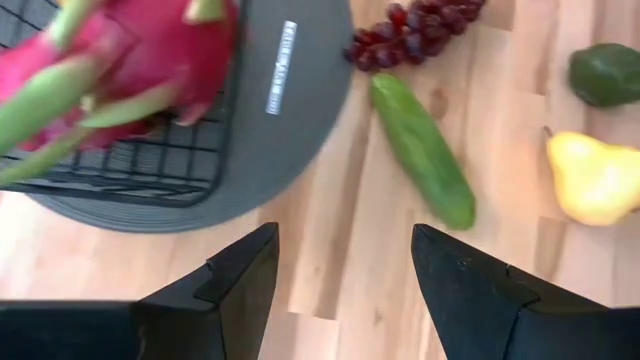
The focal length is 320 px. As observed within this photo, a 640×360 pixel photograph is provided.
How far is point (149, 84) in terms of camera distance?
0.601 feet

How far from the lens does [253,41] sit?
1.031 feet

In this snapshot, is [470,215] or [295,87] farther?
[295,87]

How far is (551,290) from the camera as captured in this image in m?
0.064

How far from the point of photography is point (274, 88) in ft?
1.018

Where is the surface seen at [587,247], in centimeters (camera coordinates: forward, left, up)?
(31.5, -26.1, -6.3)

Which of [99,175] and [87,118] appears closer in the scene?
[87,118]

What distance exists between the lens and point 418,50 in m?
0.301

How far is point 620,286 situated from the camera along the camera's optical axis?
0.313 metres

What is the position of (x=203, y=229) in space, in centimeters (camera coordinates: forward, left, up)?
(29.0, 10.7, -4.2)

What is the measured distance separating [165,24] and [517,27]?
345 millimetres

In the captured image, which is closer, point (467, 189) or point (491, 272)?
point (491, 272)

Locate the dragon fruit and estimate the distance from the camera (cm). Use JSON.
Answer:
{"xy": [131, 60], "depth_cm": 17.4}

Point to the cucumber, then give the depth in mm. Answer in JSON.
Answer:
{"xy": [420, 150], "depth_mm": 280}

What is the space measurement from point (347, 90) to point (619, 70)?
249 mm

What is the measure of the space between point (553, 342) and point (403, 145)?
9.69 inches

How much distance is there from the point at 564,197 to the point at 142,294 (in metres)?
0.386

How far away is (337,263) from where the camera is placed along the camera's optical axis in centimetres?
29.6

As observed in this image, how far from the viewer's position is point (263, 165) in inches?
11.84
